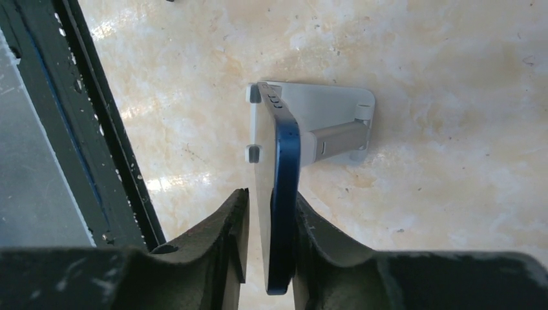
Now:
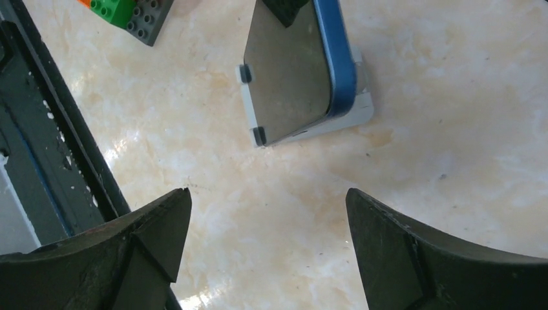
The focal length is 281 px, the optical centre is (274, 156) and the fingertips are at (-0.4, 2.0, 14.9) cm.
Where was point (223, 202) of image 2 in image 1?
[214, 176]
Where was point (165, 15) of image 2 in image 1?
out of view
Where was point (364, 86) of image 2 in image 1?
[365, 134]
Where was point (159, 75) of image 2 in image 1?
[176, 37]
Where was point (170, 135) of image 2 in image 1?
[177, 100]
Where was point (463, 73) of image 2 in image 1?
[460, 158]
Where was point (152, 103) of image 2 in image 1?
[165, 62]
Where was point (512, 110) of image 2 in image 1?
[484, 205]
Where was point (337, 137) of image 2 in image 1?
[326, 164]
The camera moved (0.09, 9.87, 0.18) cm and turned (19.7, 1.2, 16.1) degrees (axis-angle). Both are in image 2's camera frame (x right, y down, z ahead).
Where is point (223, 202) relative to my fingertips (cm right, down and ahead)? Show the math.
In image 1: (214, 176)
Lens distortion: small
With the camera's turn undone = (214, 176) rotated by (-19.7, -1.2, -16.1) degrees = (225, 298)
Shift in y = 298 − 202 = 96 px
Pixels from centre = 298 − 156 = 142 px
Depth = (focal length × move down − pixels from centre × move ahead) / shift = (281 × 9.87 − 142 × 0.18) / 96 = (2773.47 − 25.56) / 96 = 2747.91 / 96 = 28.6 cm
Right of the camera = (x − centre x) × depth / focal length = (223 − 274) × 28.6 / 281 = -5.2 cm
Down from the camera = (y − centre y) × depth / focal length = (202 − 156) × 28.6 / 281 = 4.7 cm
Offset = (right, down, depth) − fingertips = (-5.2, 4.7, 28.6) − (-0.4, 2.0, 14.9) = (-4.8, 2.7, 13.7) cm
Would the fingertips close on that exact spot? no
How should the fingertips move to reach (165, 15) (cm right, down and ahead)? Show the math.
In image 1: out of view, so can't triangulate
Depth ≈ 28.7 cm
Right of the camera ≈ -11.3 cm
Down from the camera ≈ -14.7 cm
Offset = (right, down, depth) − fingertips = (-11.3, -14.7, 28.7) − (-0.4, 2.0, 14.9) = (-10.9, -16.7, 13.8) cm
Would the fingertips close on that exact spot? no
